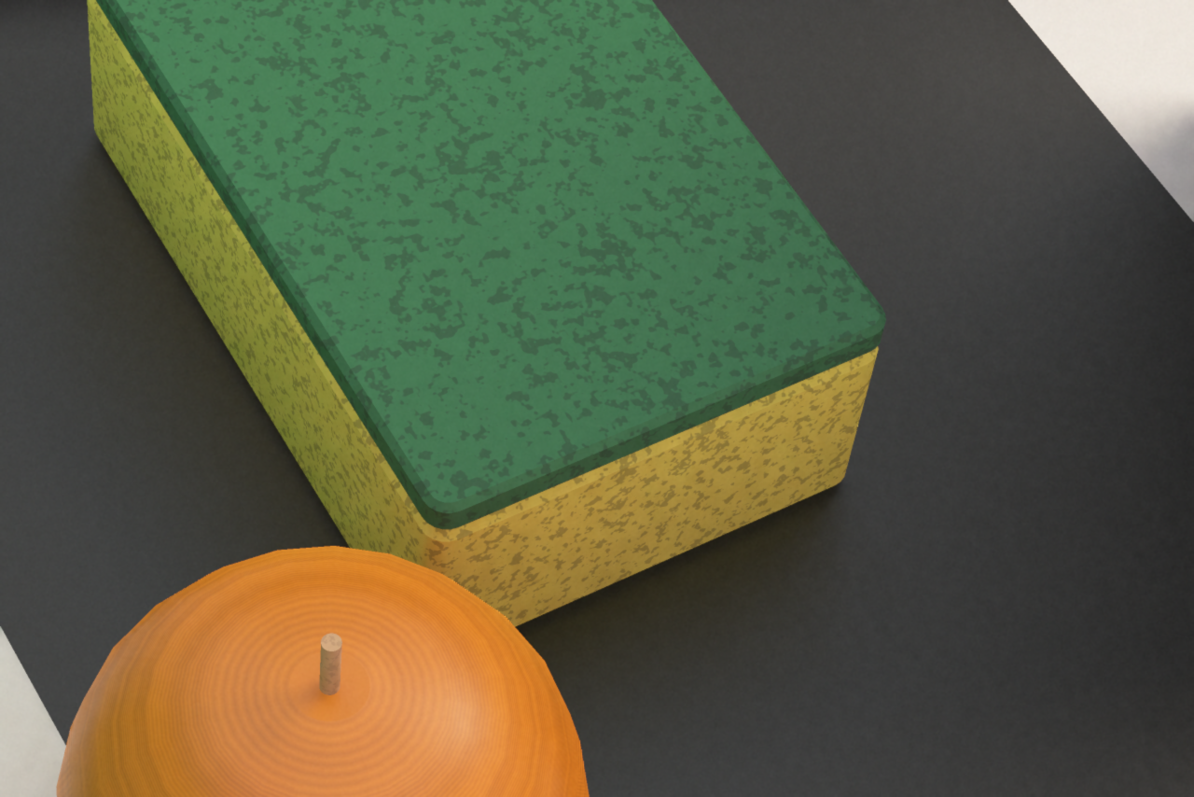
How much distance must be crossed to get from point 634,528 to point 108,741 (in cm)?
9.7

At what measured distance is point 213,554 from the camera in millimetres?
478

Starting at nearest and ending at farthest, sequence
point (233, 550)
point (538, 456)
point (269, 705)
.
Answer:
point (269, 705) → point (538, 456) → point (233, 550)

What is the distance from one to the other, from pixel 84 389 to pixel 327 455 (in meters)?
0.045

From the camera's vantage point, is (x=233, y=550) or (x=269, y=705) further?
(x=233, y=550)

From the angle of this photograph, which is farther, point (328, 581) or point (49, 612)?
point (49, 612)

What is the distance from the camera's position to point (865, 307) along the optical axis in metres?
0.464

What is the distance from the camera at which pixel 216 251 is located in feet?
1.586

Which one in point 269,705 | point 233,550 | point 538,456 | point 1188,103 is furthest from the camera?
point 1188,103

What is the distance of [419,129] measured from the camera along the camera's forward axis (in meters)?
0.476

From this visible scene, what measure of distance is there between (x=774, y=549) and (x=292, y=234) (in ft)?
0.285

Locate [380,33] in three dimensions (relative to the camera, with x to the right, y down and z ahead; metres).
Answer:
(-0.032, -0.054, 0.486)

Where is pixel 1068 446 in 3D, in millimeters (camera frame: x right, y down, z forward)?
(72, 7, 504)

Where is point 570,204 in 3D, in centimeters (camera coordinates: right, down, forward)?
(-0.4, -2.8, 47.0)

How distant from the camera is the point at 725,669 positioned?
1.558 ft

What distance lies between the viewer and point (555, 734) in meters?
0.410

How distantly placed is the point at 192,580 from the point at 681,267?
84mm

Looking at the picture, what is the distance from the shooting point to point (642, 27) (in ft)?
1.611

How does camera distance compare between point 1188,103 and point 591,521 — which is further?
point 1188,103

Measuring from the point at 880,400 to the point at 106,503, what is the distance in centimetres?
11.9

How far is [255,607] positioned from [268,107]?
99 mm

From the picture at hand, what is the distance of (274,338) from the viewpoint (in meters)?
0.473

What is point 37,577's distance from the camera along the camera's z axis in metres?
0.474
